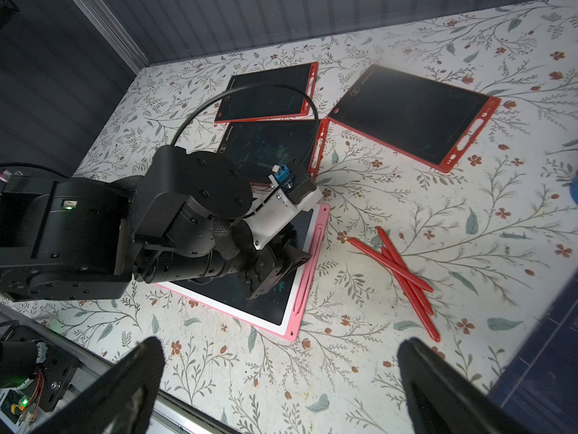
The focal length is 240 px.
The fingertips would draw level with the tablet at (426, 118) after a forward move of 347mm.
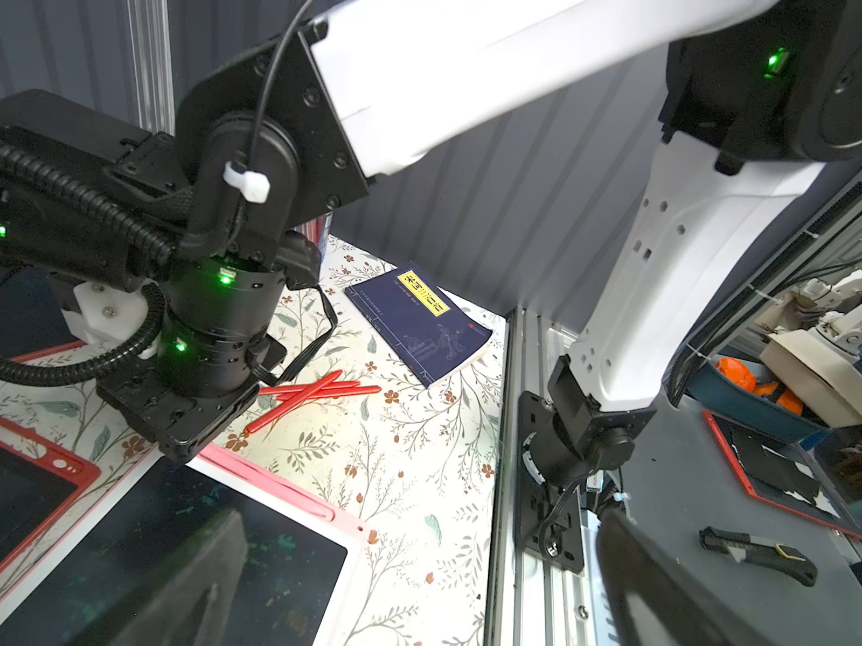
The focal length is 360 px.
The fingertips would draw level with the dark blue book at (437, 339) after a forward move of 368mm.
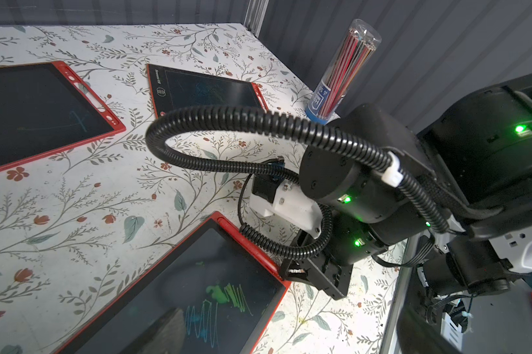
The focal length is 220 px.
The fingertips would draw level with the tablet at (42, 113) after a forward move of 227mm.
